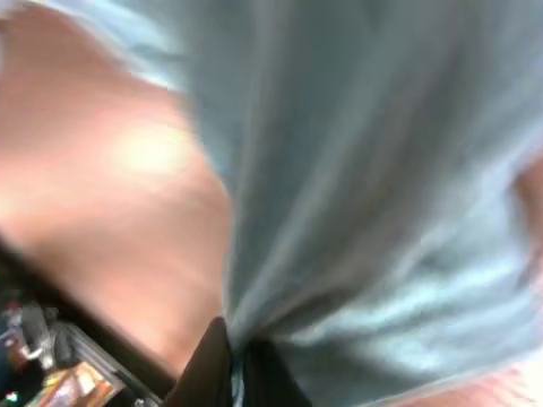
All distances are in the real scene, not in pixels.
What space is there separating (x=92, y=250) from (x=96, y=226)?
0.111 ft

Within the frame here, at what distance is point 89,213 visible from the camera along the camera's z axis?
265 mm

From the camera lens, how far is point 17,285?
1.348 feet

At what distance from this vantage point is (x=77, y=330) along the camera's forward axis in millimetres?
378

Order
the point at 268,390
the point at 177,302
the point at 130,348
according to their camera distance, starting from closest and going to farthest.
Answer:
1. the point at 268,390
2. the point at 177,302
3. the point at 130,348

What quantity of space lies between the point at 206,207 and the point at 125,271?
125 millimetres

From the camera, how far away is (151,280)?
25.9cm

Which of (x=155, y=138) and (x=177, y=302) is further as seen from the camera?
(x=177, y=302)

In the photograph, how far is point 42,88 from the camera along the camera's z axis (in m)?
0.230

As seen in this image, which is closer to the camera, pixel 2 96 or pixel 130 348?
pixel 2 96

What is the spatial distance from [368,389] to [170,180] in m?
0.146

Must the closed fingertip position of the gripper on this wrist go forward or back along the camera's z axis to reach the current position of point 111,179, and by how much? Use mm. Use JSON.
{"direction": "forward", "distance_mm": 137}

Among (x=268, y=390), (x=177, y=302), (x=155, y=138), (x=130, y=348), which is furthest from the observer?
(x=130, y=348)

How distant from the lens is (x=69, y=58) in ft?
0.668

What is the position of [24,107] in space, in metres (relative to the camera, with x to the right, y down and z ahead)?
(-0.181, -0.070, 0.252)

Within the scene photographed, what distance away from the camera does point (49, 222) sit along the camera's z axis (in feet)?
1.025

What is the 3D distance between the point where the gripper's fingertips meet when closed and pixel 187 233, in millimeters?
126

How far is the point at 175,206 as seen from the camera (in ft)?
0.682

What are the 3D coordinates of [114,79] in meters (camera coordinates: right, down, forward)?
(-0.085, -0.067, 0.191)

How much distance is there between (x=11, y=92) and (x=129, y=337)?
0.227 m

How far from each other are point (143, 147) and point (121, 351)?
0.243 meters

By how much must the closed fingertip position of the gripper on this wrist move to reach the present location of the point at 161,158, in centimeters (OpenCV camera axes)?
(-5.2, -5.9, 10.3)

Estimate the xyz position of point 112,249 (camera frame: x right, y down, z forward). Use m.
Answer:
(-0.121, 0.035, 0.270)

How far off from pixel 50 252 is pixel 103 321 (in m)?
0.086

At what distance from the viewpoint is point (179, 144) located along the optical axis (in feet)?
0.610

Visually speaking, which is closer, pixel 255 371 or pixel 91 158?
pixel 255 371

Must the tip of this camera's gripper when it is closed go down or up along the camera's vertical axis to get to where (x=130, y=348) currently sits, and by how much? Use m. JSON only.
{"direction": "down", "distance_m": 0.103}
